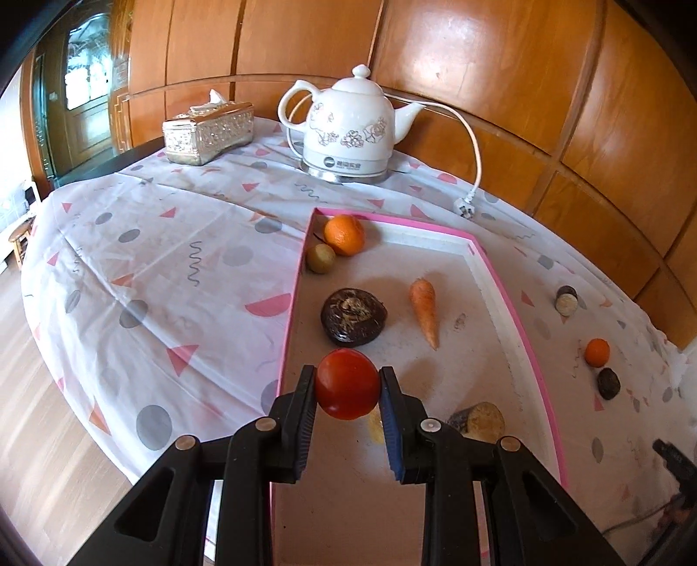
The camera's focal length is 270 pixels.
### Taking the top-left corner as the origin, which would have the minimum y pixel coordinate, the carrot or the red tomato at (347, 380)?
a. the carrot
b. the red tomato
a. the carrot

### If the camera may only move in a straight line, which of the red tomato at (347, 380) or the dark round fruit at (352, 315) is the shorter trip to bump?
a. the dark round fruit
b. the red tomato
b. the red tomato

